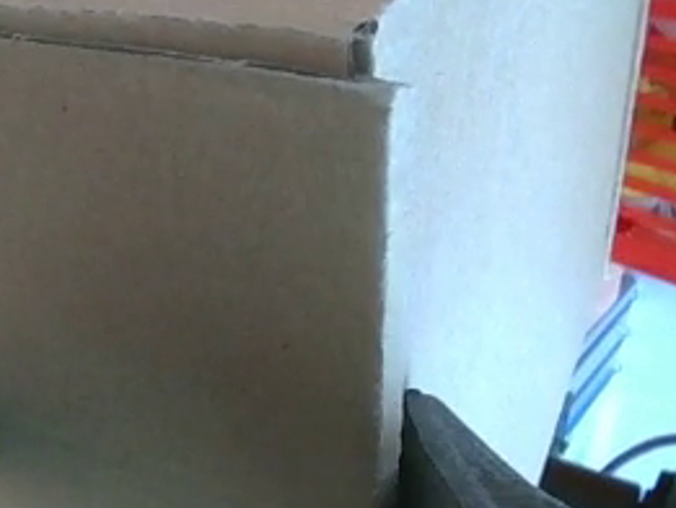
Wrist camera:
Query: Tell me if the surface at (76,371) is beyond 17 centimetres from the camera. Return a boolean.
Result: False
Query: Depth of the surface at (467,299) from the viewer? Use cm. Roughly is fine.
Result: About 16 centimetres
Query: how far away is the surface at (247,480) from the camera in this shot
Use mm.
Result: About 126 millimetres
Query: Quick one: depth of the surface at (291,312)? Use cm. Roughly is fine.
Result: About 11 centimetres
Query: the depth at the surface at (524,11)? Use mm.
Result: About 168 millimetres
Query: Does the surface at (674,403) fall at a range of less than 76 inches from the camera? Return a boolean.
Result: True
